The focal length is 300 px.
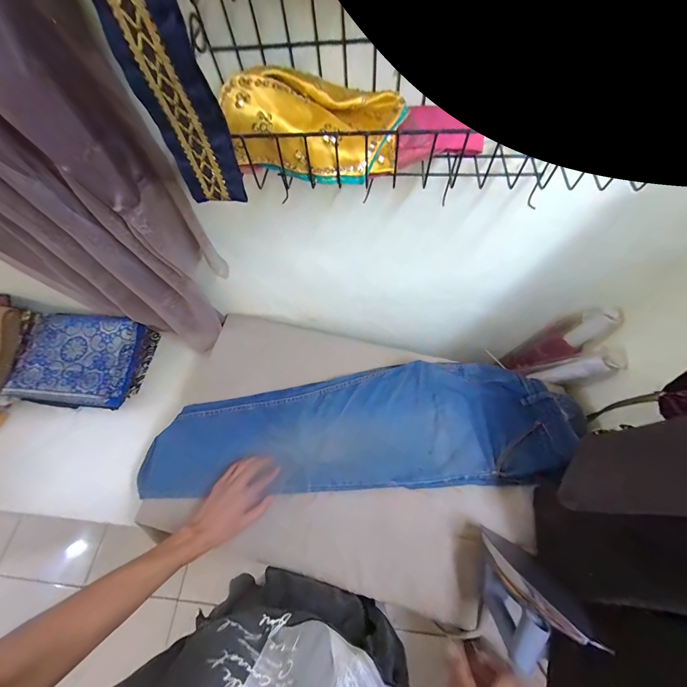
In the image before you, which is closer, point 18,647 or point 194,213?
point 18,647

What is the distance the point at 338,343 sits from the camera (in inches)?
31.15

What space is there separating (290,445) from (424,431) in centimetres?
28.0

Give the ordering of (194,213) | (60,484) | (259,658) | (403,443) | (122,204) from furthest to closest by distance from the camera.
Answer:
1. (60,484)
2. (403,443)
3. (194,213)
4. (122,204)
5. (259,658)

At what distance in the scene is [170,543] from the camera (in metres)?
0.447

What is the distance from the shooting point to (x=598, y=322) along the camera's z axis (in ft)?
1.899

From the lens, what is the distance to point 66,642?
12.63 inches

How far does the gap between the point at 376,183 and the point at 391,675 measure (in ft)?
2.102

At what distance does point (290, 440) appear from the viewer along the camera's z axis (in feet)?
2.012

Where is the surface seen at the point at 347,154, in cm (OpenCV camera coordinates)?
(0.4, -16.8, 26.3)

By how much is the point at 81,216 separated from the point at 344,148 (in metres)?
0.426

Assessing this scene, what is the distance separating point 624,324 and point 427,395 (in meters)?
0.378

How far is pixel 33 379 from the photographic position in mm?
736

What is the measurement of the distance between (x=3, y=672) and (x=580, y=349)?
3.013 ft

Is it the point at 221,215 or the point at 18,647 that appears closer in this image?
the point at 18,647

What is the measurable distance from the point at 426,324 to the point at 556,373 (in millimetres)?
292

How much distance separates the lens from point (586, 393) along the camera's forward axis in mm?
603

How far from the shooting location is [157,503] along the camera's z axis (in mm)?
565

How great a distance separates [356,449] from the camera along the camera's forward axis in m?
0.608

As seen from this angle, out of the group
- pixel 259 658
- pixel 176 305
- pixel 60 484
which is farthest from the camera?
pixel 60 484

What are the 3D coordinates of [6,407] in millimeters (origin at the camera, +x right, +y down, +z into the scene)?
(-914, 174, 805)

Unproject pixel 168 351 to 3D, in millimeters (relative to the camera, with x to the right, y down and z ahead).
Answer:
(-479, 22, 811)
